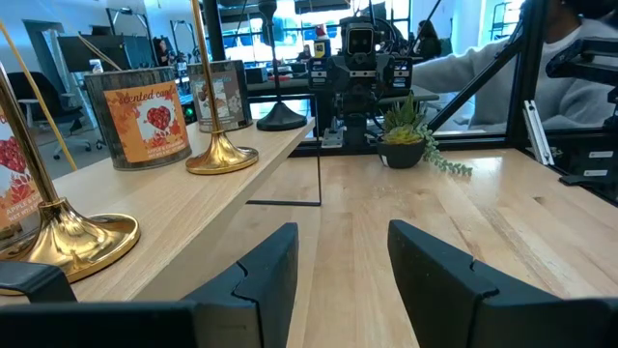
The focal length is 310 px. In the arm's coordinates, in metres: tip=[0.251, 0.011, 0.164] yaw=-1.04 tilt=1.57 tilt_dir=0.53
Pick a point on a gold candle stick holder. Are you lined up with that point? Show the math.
Gold candle stick holder: at (224, 159)
Spot straight below the gripper: below the image
Error right in the image: about -0.088 m
Error up in the image: about 0.165 m
Image right, in the arm's axes = (cos(yaw), sin(yaw)) = (cos(-1.04), sin(-1.04)) = (0.506, -0.862)
Image up, in the arm's axes = (-sin(yaw), cos(yaw)) = (0.862, 0.506)
Move = error right * image right + error up * image up = -0.088 * (0.506, -0.862) + 0.165 * (0.862, 0.506) = (0.098, 0.159) m
Goal = tip + move = (0.251, 0.011) + (0.098, 0.159) = (0.349, 0.170) m
Length of the move = sqrt(0.098^2 + 0.159^2) = 0.187 m
Lined up (within 0.02 m)? 0.187 >= 0.02, so no
